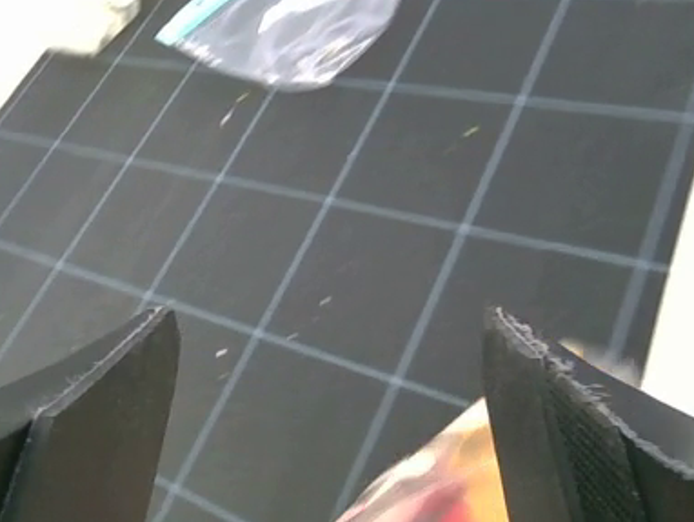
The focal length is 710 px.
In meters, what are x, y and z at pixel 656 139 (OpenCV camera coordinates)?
(0.189, -0.074, 0.434)

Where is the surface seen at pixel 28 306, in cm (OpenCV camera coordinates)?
(-25.2, 3.6, 55.9)

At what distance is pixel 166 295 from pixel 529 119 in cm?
28.2

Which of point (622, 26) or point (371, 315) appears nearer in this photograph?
point (371, 315)

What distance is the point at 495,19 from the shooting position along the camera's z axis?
537mm

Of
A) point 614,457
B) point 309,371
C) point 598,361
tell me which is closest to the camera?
point 614,457

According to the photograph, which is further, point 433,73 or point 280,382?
point 433,73

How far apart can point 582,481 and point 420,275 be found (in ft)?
1.156

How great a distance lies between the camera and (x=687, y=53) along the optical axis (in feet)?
1.505

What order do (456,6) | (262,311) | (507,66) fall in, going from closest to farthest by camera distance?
(262,311) < (507,66) < (456,6)

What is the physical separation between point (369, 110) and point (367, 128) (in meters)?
0.018

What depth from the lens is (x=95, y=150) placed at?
631mm

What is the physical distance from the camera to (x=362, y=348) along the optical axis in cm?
43.3

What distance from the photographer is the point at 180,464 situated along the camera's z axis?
437 mm

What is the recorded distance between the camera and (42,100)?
2.317ft

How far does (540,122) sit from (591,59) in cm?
6.2

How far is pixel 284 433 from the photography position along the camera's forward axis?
42.2 cm

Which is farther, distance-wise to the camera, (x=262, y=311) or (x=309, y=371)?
(x=262, y=311)

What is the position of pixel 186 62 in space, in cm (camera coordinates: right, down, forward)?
(-14.8, -18.3, 65.1)

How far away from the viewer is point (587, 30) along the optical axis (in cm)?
49.9

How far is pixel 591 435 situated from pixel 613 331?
314 mm

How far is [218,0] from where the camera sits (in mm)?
618

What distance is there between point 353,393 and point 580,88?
0.829ft
